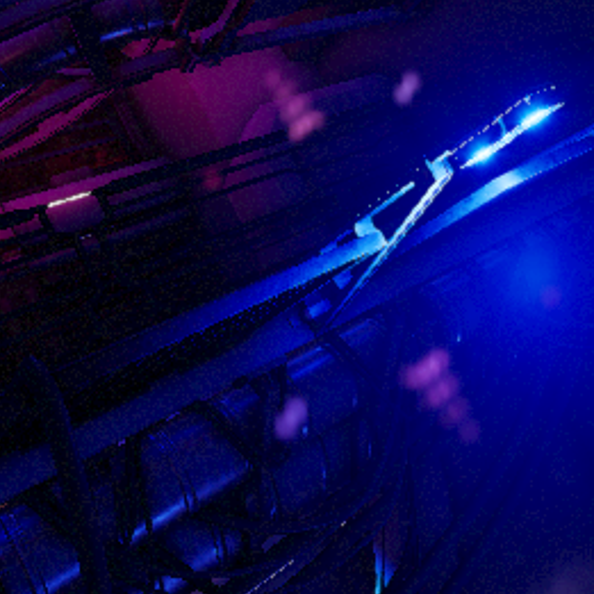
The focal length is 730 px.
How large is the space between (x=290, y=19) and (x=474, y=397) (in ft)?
32.0

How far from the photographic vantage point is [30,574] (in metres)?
6.06

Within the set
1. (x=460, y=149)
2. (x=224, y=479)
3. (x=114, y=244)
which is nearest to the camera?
(x=460, y=149)

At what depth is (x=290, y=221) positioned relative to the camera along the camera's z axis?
1234 centimetres

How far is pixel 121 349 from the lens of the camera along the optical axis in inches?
134

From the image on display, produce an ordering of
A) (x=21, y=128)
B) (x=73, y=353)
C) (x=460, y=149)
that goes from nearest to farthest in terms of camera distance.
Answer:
(x=460, y=149) < (x=73, y=353) < (x=21, y=128)

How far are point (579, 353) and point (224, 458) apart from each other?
5770mm

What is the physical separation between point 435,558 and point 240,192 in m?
7.12

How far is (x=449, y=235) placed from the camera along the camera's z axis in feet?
23.9

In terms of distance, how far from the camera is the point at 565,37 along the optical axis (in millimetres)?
10771

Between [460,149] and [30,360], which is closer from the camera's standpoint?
[30,360]

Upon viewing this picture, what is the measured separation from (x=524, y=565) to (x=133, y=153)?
47.4 ft

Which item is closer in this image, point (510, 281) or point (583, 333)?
point (510, 281)

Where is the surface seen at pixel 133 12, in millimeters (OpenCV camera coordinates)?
(-2153, -3830, 9627)

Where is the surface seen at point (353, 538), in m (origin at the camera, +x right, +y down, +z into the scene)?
(0.67, 2.63, 8.32)

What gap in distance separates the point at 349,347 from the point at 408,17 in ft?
25.7

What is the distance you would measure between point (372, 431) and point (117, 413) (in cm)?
405

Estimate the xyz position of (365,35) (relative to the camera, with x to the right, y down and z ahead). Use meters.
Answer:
(1.43, -5.36, 14.32)

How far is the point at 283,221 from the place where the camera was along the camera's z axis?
12375 mm

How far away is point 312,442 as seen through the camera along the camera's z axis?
8.41 m

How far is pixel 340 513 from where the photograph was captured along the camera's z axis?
26.1 ft

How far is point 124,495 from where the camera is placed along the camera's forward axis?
6.47m
